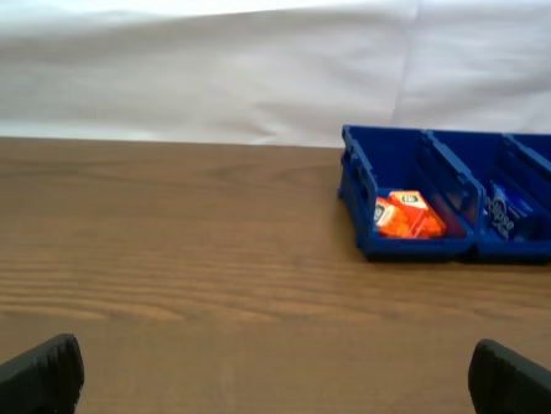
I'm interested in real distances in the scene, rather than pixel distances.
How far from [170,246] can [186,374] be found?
146 millimetres

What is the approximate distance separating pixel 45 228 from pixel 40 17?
0.931ft

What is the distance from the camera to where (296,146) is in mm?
599

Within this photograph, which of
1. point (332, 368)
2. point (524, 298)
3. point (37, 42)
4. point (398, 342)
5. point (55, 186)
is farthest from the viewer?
point (37, 42)

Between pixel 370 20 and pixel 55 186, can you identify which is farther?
pixel 370 20

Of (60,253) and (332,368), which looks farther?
(60,253)

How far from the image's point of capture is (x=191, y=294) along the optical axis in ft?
1.093

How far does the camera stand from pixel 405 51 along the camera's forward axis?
0.536 m

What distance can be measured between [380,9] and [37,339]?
51.1cm

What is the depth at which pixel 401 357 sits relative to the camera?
29.2cm

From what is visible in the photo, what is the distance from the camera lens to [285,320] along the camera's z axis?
316 mm

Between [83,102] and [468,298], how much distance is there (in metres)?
0.529

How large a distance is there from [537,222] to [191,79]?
44.5cm

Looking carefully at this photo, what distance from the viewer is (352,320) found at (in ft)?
1.051

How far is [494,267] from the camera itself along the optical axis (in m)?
0.389

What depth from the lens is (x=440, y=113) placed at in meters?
0.584

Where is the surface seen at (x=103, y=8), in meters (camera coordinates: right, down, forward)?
(-0.214, -0.247, 0.495)

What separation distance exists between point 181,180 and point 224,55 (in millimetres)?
177

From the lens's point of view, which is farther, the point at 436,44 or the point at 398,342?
the point at 436,44

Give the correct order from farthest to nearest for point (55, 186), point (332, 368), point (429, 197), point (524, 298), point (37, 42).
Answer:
1. point (37, 42)
2. point (55, 186)
3. point (429, 197)
4. point (524, 298)
5. point (332, 368)

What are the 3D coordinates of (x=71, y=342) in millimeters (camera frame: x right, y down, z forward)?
(-49, 33, 95)

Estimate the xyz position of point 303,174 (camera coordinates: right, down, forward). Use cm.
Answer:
(3.7, -4.3, 53.2)

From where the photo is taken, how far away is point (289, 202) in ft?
1.541
